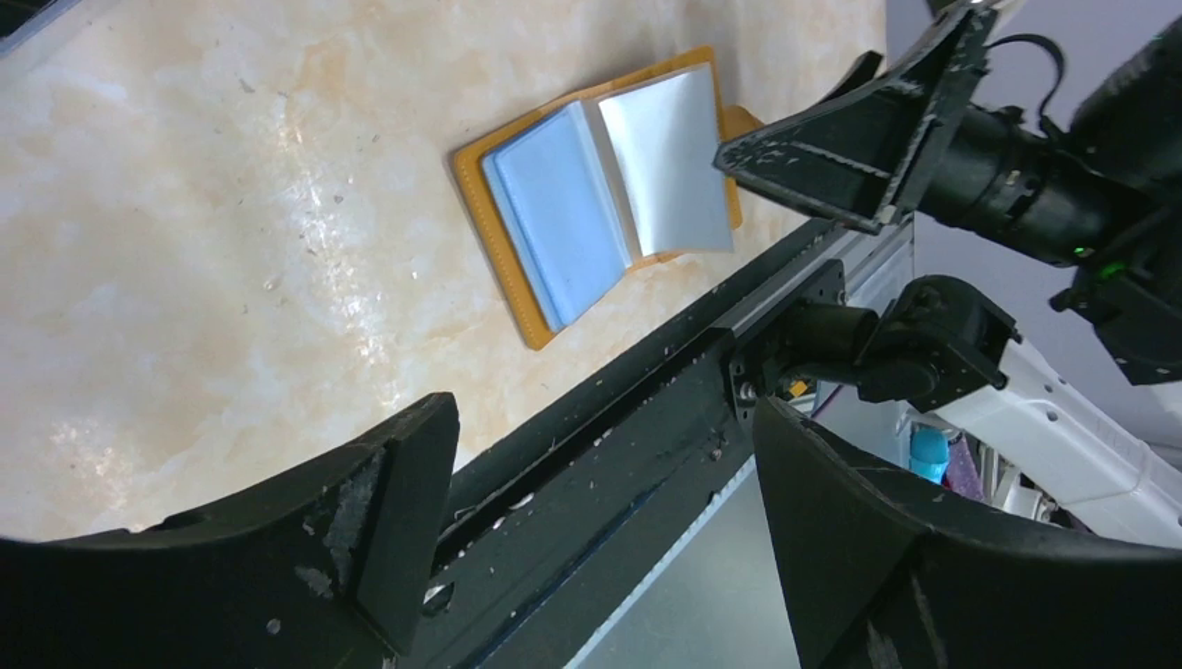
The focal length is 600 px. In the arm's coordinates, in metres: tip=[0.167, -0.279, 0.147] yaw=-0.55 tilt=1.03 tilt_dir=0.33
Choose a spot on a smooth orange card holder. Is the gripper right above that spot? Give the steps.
Smooth orange card holder: at (502, 247)
Spot straight below the gripper: (354, 347)
Gap right in the picture ≈ 0.068 m
Gap up in the picture ≈ 0.040 m
Picture right, in the arm's axes = (cos(yaw), sin(yaw)) = (cos(-0.55), sin(-0.55)) = (0.853, -0.523)
Picture up, in the arm's axes = (-sin(yaw), cos(yaw)) = (0.523, 0.853)
Move = gap right × picture right + gap up × picture up = 0.068 × (0.853, -0.523) + 0.040 × (0.523, 0.853) = (0.079, -0.001) m
New position = tip + move = (0.167, -0.279) + (0.079, -0.001) = (0.246, -0.280) m
Distance to move = √(0.079² + (-0.001)²) = 0.079 m
Lined up (within 0.02 m)? 0.079 ≥ 0.02, so no
